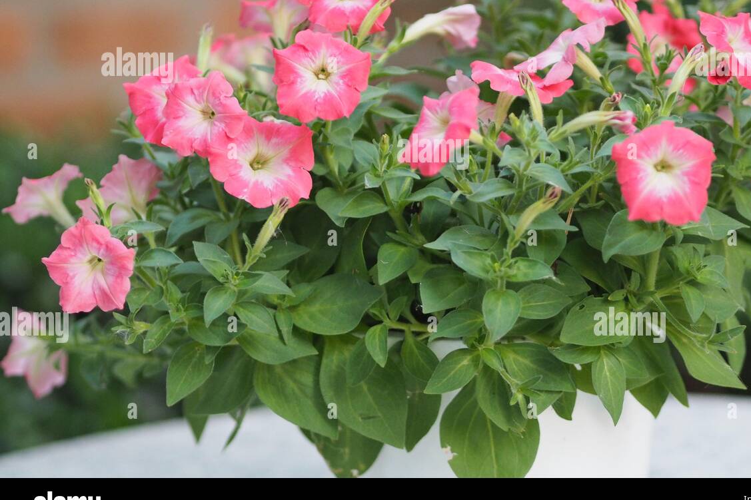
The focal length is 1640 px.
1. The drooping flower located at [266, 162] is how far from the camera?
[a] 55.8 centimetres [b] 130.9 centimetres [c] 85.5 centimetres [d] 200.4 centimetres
[c]
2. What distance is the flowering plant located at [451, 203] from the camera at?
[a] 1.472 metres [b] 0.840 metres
[b]
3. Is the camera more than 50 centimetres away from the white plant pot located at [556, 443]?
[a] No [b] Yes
[b]
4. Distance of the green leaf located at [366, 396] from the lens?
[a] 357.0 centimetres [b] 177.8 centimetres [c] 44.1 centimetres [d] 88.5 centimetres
[d]
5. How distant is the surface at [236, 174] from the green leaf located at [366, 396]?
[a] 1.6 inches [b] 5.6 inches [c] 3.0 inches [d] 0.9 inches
[b]
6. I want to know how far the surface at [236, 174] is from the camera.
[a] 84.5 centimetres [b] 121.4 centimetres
[a]
